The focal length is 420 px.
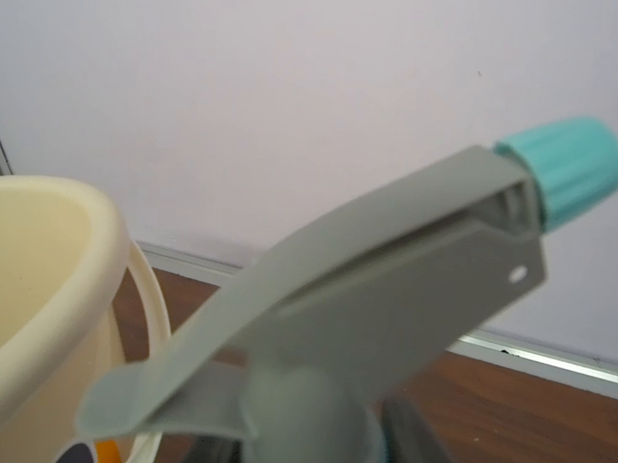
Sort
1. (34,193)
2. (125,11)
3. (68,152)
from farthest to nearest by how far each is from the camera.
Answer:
(68,152) > (125,11) > (34,193)

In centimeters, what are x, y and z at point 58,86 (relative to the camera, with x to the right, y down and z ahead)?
(-29.5, -16.0, 46.4)

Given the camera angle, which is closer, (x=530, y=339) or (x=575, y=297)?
(x=575, y=297)

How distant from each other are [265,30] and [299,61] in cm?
3.8

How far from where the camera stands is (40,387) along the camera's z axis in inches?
4.55

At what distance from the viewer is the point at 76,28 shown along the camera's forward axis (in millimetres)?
414

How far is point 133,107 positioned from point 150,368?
0.42 m

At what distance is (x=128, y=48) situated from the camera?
39.5 centimetres

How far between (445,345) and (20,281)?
24.9cm

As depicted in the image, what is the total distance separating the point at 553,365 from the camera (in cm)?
33.2

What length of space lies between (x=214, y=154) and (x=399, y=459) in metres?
0.36

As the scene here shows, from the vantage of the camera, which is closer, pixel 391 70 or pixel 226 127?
pixel 391 70

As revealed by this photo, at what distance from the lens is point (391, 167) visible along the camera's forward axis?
32.9 cm

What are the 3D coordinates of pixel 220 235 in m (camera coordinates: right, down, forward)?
(-0.095, 0.003, 0.447)

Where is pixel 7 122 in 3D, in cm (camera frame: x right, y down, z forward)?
(-41.0, -14.0, 53.8)

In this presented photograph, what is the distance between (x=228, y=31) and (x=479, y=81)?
0.20m

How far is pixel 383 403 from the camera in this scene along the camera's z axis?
0.298 ft

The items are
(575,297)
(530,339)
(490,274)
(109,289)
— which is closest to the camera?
(490,274)

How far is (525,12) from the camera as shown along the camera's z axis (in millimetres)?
247

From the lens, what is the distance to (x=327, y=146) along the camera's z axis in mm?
346

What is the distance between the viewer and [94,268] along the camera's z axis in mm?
145

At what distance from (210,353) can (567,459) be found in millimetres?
302

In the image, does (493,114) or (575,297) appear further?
(575,297)
